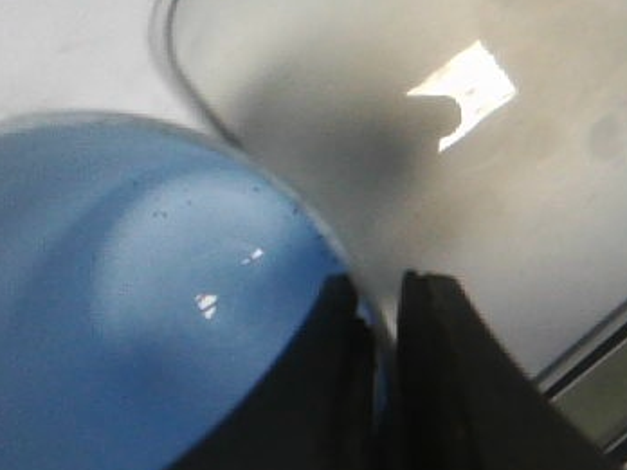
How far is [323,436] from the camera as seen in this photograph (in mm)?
78

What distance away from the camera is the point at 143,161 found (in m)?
0.18

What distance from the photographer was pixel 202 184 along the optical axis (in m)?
0.20

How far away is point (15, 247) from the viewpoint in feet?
0.56

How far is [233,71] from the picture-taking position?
22.8 centimetres

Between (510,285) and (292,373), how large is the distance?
14.4 centimetres

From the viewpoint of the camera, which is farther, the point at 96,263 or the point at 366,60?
the point at 366,60

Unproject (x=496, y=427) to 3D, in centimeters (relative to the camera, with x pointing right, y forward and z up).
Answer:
(1.6, 7.9, -1.7)

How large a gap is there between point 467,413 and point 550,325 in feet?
0.51

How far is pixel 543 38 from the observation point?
8.63 inches

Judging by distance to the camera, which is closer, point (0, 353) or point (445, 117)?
point (0, 353)

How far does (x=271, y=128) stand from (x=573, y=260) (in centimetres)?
8.5

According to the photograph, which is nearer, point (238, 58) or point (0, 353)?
point (0, 353)

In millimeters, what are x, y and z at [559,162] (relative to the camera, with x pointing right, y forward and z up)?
(63, 222, 18)

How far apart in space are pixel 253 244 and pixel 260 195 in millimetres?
11

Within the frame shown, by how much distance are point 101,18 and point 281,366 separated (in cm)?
19.7

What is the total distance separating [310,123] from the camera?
8.95 inches

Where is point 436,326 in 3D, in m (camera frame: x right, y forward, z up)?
(0.014, 0.100, -0.010)

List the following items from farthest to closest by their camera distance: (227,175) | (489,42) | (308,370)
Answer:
(489,42) → (227,175) → (308,370)

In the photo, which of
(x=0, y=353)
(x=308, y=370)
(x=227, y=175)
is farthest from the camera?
(x=227, y=175)

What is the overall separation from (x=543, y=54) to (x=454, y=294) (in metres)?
0.13

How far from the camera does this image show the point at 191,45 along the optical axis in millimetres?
228

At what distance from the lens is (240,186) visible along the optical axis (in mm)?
200
